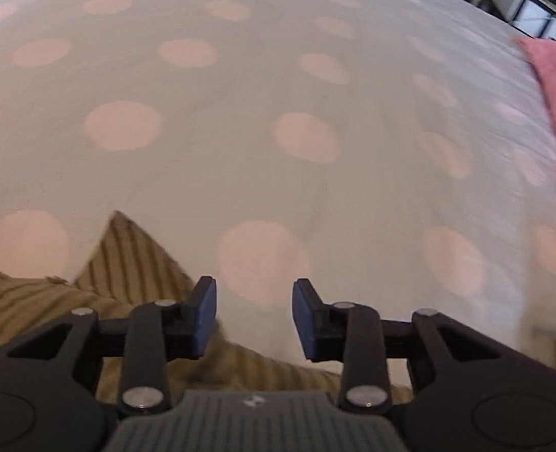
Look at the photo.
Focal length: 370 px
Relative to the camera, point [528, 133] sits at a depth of 49.9 centimetres.
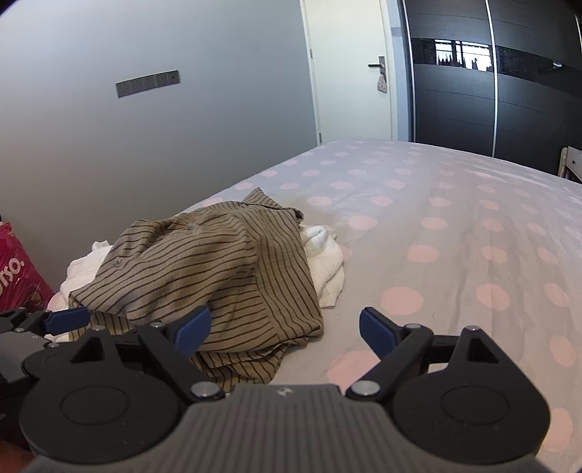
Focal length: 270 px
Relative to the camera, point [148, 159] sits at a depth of 140.9 centimetres.
